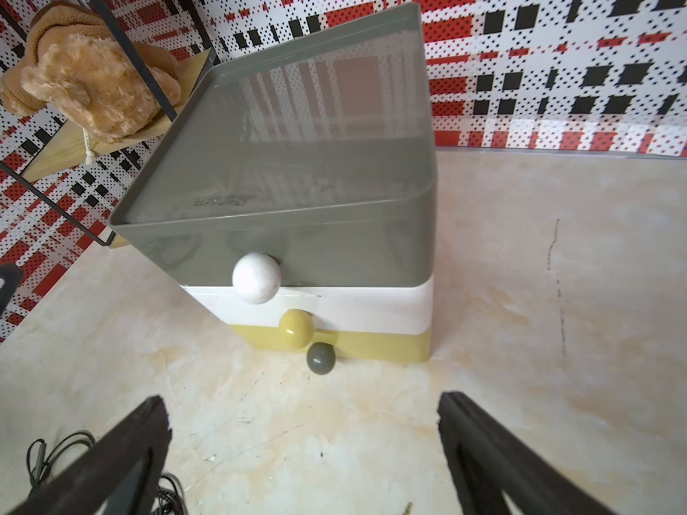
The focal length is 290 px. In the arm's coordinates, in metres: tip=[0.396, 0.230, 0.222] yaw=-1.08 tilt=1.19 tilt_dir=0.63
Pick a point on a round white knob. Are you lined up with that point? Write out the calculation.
Round white knob: at (257, 274)
Where the gripper would land if lowered straight down: (379, 479)
Error right in the picture ≈ -0.034 m
Error up in the picture ≈ 0.075 m
Picture right, in the arm's axes = (cos(yaw), sin(yaw)) = (cos(-1.08), sin(-1.08)) = (0.471, -0.882)
Picture up, in the arm's axes = (-sin(yaw), cos(yaw)) = (0.882, 0.471)
Move = error right × picture right + error up × picture up = -0.034 × (0.471, -0.882) + 0.075 × (0.882, 0.471) = (0.050, 0.065) m
Target = tip + move = (0.396, 0.230) + (0.050, 0.065) = (0.446, 0.295) m
Length of the move = √(0.050² + 0.065²) = 0.082 m
Lined up (within 0.02 m)? 0.082 ≥ 0.02, so no
